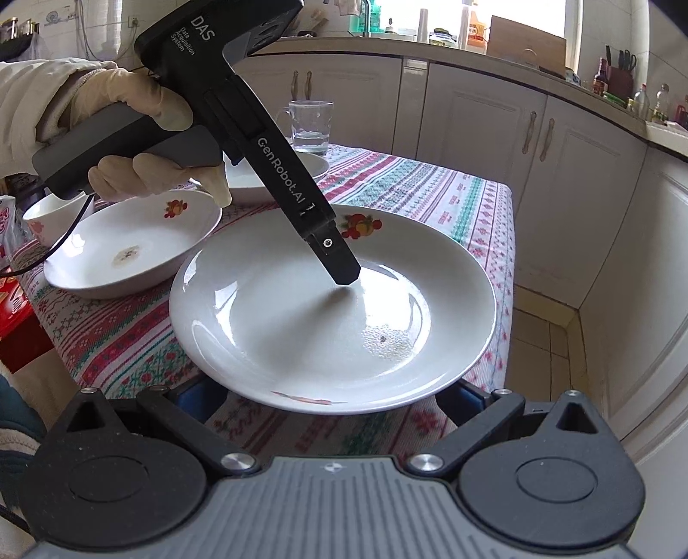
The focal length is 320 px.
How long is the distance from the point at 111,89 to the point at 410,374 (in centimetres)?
20.2

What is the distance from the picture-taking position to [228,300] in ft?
0.561

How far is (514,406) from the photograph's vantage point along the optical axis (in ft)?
0.244

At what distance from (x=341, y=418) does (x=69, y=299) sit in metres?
0.247

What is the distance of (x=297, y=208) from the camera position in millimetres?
149

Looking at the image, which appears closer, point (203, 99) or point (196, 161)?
point (203, 99)

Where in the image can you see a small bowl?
(51, 215)

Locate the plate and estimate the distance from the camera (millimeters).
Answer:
(300, 326), 161 millimeters

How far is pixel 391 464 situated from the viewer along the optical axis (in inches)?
2.21

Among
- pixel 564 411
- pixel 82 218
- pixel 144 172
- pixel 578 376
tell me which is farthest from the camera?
pixel 578 376

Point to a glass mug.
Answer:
[310,126]

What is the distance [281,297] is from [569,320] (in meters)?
1.230

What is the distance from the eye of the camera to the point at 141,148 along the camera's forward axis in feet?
0.445

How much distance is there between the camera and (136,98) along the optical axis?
0.366 feet

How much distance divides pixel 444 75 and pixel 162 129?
972 mm

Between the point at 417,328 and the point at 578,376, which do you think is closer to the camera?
the point at 417,328

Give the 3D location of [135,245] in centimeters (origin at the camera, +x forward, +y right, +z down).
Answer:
(27.0, -19.4, -4.9)

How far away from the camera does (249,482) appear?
5.0cm

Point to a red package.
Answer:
(13, 318)

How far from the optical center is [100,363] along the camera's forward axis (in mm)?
165

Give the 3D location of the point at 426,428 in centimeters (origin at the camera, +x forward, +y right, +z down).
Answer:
(14.9, 4.8, 6.8)
